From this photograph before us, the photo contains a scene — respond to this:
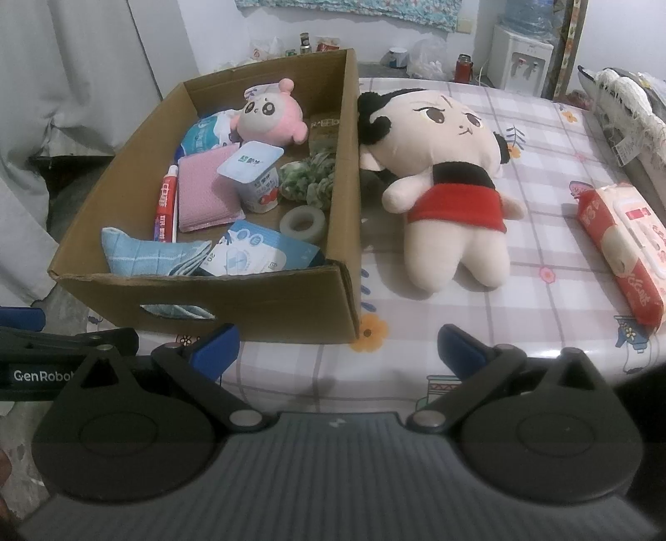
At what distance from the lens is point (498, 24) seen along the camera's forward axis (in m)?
1.16

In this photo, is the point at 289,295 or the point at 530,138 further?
the point at 530,138

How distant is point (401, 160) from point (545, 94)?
5.786 feet

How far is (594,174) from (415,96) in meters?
0.34

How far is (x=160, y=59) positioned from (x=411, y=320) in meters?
1.58

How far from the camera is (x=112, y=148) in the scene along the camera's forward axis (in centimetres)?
116.2

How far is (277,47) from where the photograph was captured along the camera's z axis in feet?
4.40

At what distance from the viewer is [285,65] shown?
1.312ft

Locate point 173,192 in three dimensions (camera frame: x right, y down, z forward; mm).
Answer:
(-212, -83, 363)

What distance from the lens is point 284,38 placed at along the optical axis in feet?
4.89

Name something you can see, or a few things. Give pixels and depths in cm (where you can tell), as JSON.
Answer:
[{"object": "water dispenser", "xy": [520, 63]}, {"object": "pink plush", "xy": [271, 115], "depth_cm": 37.9}, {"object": "big doll", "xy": [450, 175], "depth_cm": 24.5}, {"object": "green scrunchie", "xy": [310, 179], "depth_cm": 33.5}, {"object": "cardboard box", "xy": [217, 296], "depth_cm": 18.8}, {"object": "blue towel", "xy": [146, 254], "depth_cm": 28.1}]

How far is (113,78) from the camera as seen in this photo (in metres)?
0.97

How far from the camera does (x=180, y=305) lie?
8.15 inches

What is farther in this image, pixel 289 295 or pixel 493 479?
pixel 289 295

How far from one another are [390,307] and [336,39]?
177.9cm

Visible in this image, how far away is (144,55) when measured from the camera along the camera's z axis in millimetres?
1059

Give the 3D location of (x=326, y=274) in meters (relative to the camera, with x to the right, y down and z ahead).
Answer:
(-0.005, 0.010, 0.164)

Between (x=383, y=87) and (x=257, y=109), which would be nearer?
(x=257, y=109)
